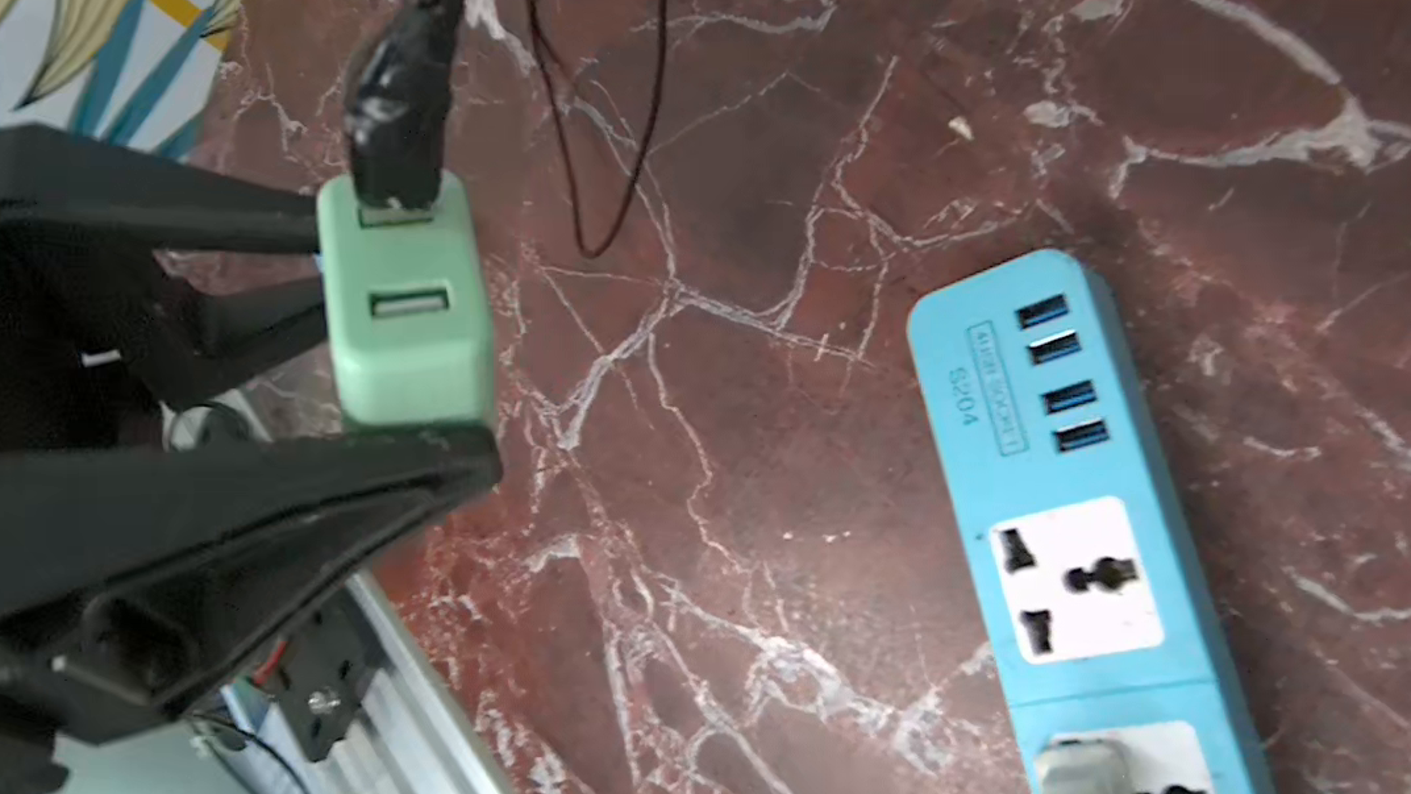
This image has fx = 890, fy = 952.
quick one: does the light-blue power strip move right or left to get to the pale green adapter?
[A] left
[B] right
[A]
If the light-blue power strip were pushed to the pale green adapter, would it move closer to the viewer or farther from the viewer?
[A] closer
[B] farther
[A]
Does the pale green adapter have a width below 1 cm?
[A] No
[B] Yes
[A]
